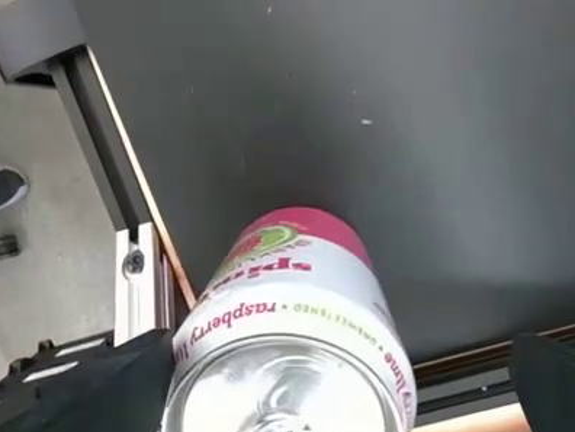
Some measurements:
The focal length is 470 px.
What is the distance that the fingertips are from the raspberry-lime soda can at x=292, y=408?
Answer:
1.9 cm
